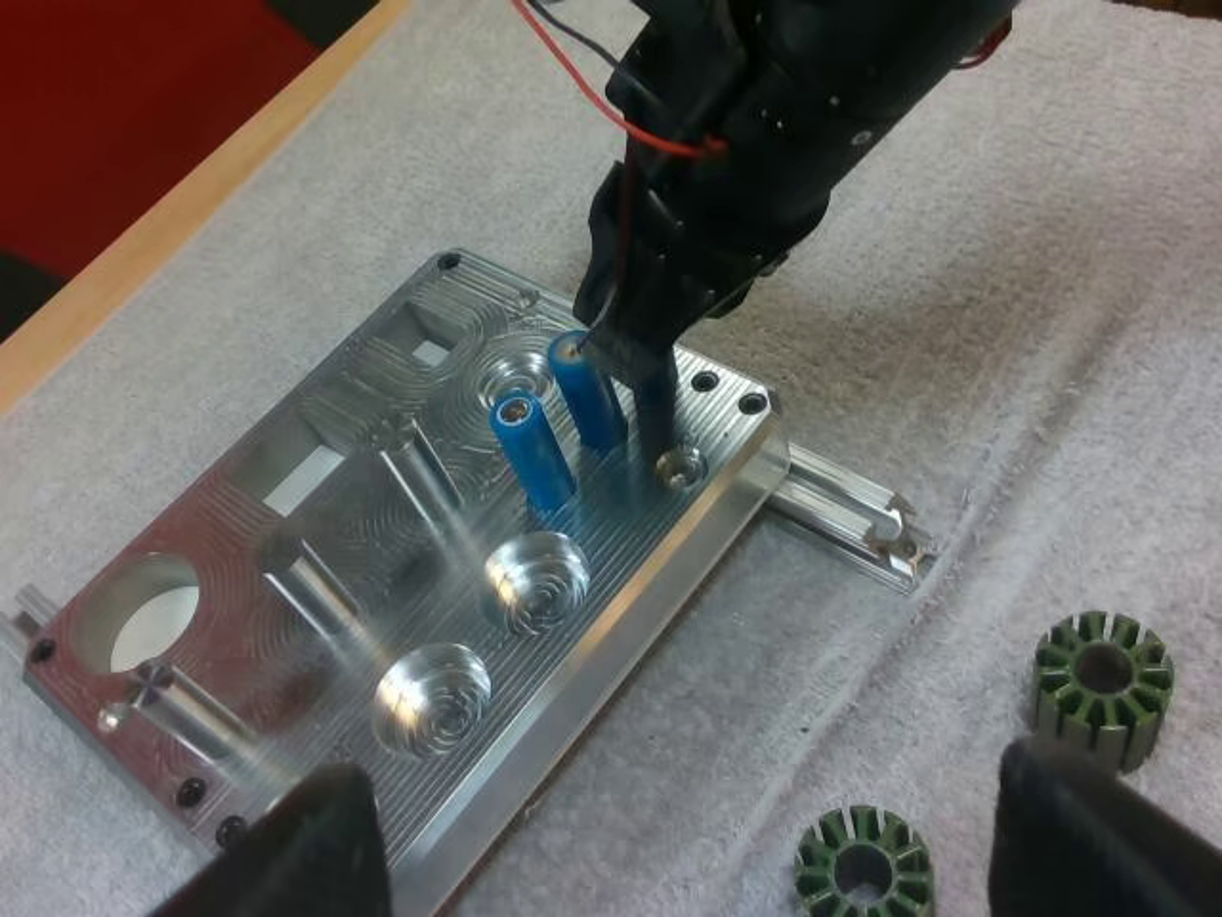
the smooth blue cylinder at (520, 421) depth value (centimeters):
38
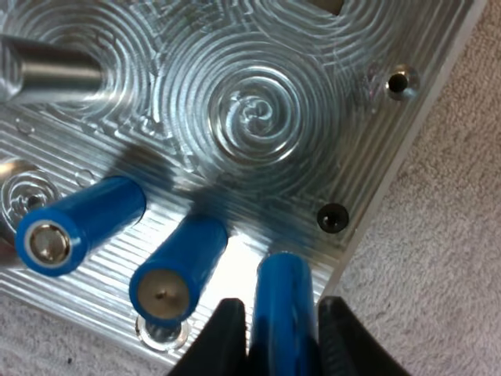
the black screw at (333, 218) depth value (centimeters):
16
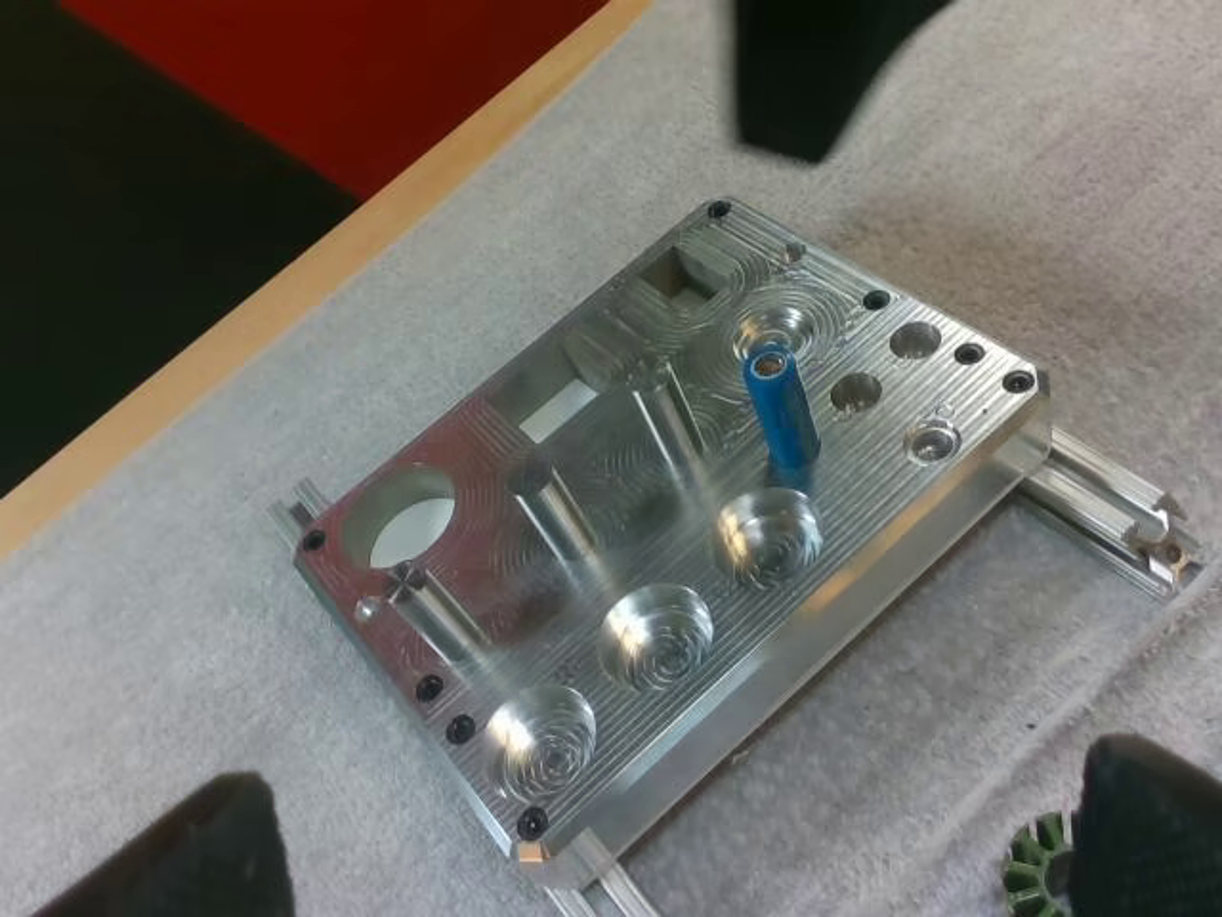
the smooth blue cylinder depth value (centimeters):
39
